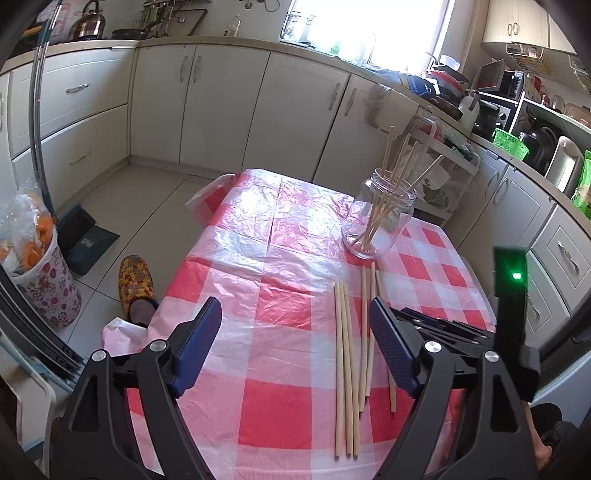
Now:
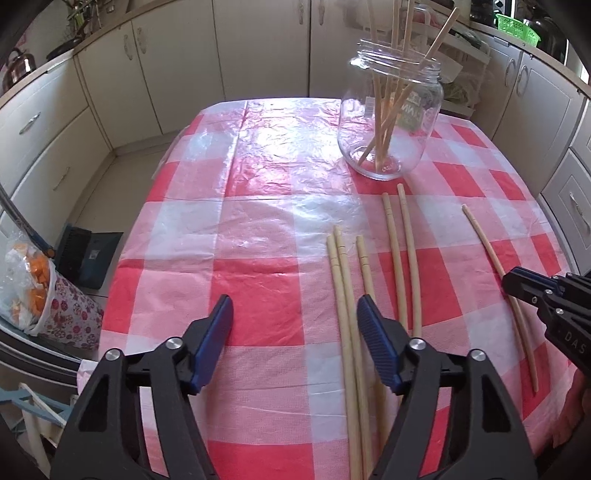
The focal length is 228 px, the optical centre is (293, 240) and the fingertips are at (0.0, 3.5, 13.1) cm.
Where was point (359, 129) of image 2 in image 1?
[354, 222]
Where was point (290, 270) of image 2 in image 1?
[306, 293]
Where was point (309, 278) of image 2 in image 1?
[316, 299]
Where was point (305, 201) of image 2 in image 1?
[316, 259]
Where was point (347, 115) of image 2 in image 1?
[353, 213]
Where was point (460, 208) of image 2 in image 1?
[410, 284]
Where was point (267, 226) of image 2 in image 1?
[294, 267]
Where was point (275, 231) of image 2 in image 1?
[298, 271]
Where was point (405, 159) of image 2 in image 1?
[380, 248]
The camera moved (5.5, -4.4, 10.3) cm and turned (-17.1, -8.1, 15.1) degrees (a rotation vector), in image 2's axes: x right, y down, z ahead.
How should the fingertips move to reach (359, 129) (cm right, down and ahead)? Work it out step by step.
Same point in image 1: (354, 222)
Lens distortion: too large to triangulate
Depth ≈ 16.5 cm
Right of the camera ≈ 5.3 cm
Down from the camera ≈ -9.0 cm
From the fingertips = (right, down, depth) - fingertips = (5.3, -9.0, 16.5) - (0.0, 3.5, 13.1) = (5.3, -12.5, 3.4) cm
Would closing now pinch that exact spot? no
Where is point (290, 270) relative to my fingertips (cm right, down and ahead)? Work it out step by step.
Same point in image 1: (306, 293)
Lens distortion: small
Without the rotation = (306, 293) rotated by (17.1, 8.1, -15.1) degrees = (343, 216)
Disparity in y = 216 - 270 = -54 px
Pixels from centre = 216 - 240 = -24 px
Depth = (focal length * move down - pixels from centre * move ahead) / disparity = (228 * (-4.4) - (-24) * 10.3) / (-54) = (-1003.2 - (-247.2)) / (-54) = -756 / (-54) = 14.0 cm
Right of the camera = (x - centre x) * depth / focal length = (290 - 293) * 14.0 / 228 = -0.2 cm
Down from the camera = (y - centre y) * depth / focal length = (270 - 240) * 14.0 / 228 = 1.8 cm
From the fingertips = (right, down, depth) - fingertips = (-0.2, 1.8, 14.0) - (0.0, 3.5, 13.1) = (-0.2, -1.7, 0.9) cm
Would closing now pinch that exact spot? maybe
